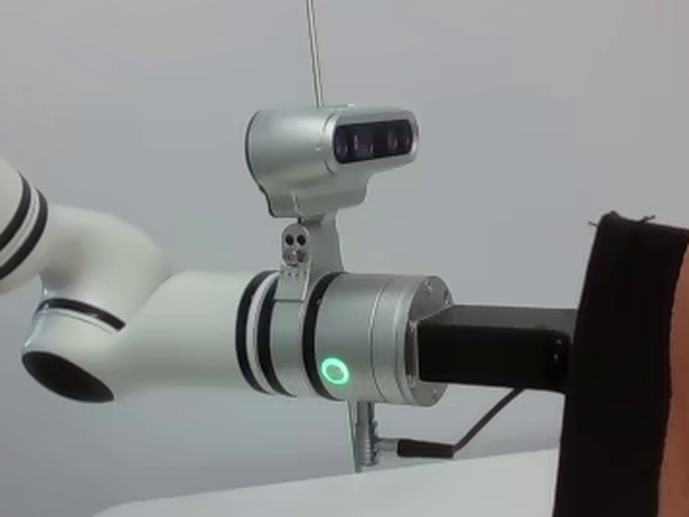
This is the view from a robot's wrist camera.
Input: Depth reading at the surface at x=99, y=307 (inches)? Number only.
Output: 22.8
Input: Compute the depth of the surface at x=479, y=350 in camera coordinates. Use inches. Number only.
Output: 19.5
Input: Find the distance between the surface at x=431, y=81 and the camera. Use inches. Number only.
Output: 32.9
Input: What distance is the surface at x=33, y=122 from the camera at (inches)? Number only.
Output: 31.9
